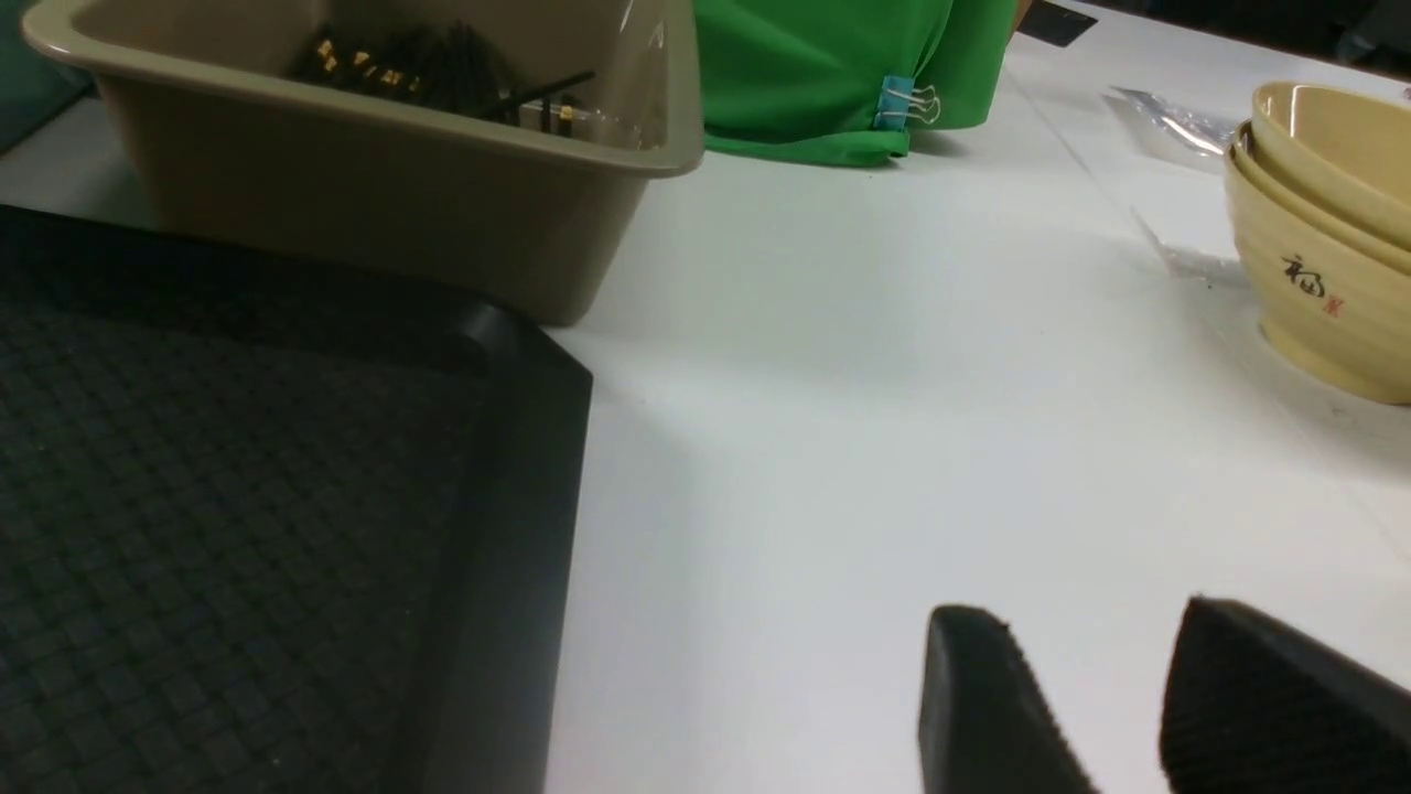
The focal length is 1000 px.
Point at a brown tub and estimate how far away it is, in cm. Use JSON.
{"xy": [387, 199], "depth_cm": 37.5}
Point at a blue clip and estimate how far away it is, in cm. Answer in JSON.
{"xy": [895, 103], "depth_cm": 66.0}
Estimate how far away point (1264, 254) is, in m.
0.527
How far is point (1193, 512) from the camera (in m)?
0.430
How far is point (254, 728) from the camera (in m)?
0.247
